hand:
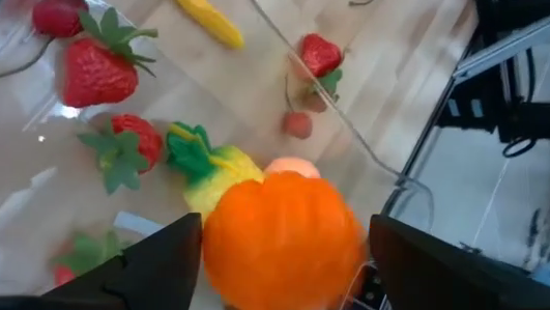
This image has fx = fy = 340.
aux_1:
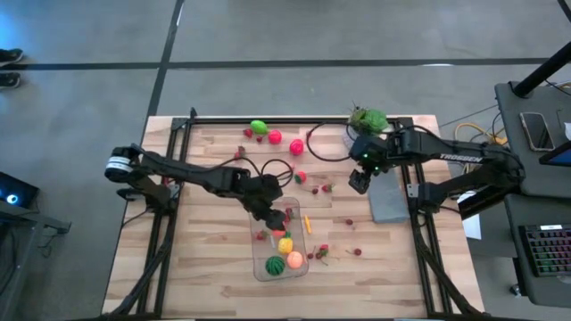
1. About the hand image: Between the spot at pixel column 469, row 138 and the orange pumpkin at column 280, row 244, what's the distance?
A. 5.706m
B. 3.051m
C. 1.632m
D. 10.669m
B.
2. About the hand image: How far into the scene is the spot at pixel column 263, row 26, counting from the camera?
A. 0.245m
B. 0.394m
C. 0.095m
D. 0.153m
A.
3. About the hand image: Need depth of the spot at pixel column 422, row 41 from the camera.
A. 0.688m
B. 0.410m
B.
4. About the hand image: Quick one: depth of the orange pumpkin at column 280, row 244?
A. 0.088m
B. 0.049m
A.
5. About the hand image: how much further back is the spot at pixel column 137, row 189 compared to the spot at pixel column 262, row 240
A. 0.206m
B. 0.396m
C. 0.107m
C.
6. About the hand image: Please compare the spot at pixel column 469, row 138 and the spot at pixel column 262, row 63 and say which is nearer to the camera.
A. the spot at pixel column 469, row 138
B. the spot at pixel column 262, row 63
B.
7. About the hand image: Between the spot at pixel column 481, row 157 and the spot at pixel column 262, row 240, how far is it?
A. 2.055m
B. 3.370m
B.
